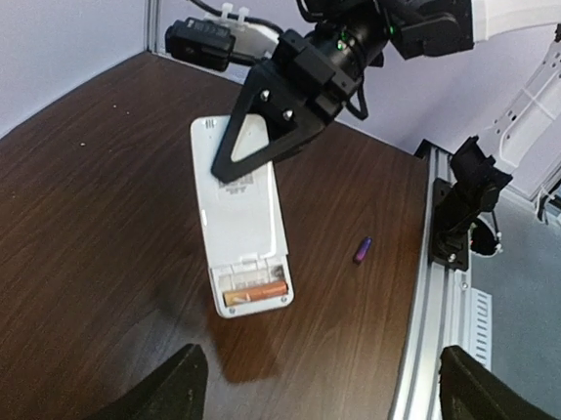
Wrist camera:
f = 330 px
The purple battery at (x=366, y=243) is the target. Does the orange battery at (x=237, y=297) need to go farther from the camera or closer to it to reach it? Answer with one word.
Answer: farther
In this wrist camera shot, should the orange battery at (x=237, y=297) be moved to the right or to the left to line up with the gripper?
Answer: right
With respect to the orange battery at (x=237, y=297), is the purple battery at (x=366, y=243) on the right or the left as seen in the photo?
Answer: right
